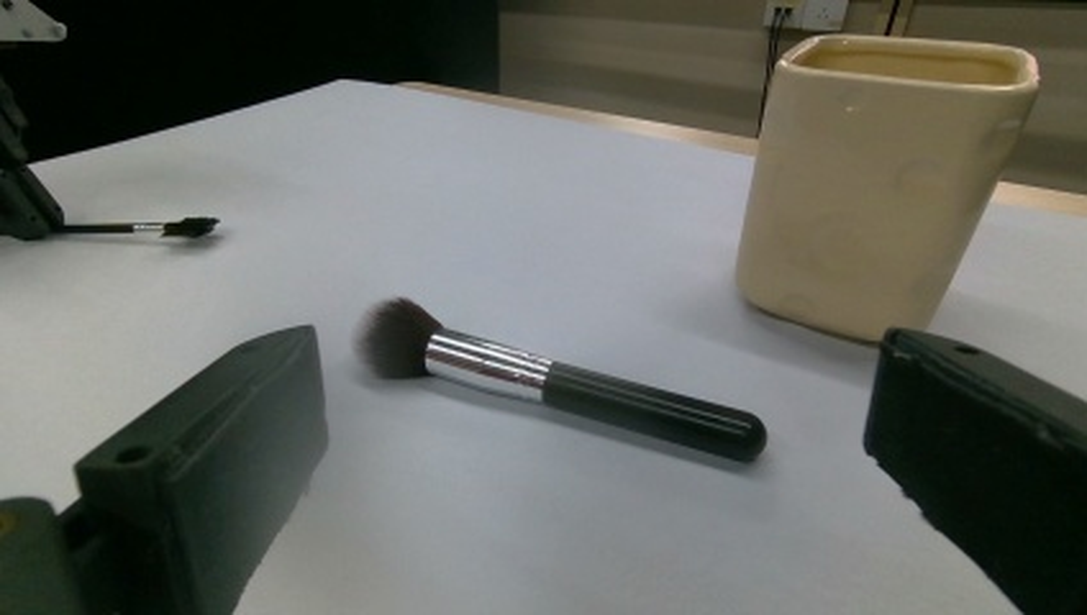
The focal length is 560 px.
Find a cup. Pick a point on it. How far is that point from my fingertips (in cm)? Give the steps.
Where the fingertips would meet: pixel (586, 338), depth ≈ 11.2 cm
Cup: pixel (885, 180), depth ≈ 19.8 cm
Forward = object depth − fingertip depth = 19.8 − 11.2 = 8.6 cm
Right of the fingertips ≈ 11.4 cm
Down from the fingertips ≈ -5.2 cm
Straight-line distance = √(forward² + right² + down²) = √(8.6² + 11.4² + (-5.2)²) = 15.2 cm
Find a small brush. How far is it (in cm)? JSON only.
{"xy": [142, 229], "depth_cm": 34.5}
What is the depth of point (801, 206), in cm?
22.0
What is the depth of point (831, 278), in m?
0.227
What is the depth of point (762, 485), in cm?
18.4
